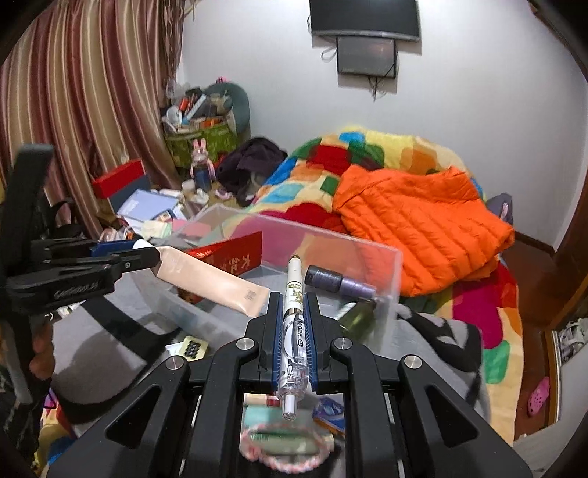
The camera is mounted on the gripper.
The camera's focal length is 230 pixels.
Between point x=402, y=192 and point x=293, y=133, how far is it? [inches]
55.7 in.
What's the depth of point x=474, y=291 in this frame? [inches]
14.7 in.
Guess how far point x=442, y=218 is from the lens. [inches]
16.3 in.
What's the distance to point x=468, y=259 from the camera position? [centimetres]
34.4 cm.
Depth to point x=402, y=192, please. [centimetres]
49.4 cm.
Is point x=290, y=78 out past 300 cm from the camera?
No.
